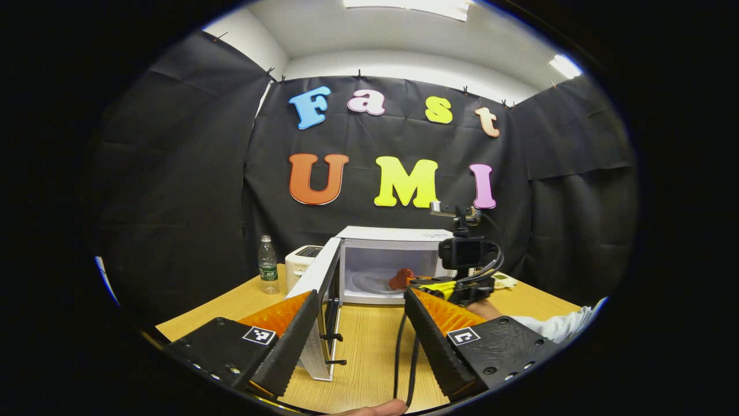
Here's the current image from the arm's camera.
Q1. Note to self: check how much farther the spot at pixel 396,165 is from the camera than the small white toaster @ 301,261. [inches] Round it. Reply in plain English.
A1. Approximately 17 inches.

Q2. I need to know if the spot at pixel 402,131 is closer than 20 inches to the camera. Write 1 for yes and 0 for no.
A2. 0

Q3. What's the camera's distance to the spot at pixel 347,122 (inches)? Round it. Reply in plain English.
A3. 36 inches or so.

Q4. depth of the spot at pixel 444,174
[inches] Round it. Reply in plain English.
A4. I'd say 36 inches.

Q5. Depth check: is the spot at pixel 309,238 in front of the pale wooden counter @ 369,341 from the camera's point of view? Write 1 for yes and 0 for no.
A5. 0

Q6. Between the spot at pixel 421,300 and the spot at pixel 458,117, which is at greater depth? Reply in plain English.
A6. My answer is the spot at pixel 458,117.

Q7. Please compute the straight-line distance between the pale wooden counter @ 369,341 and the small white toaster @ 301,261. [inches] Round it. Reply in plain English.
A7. Best guess: 12 inches.

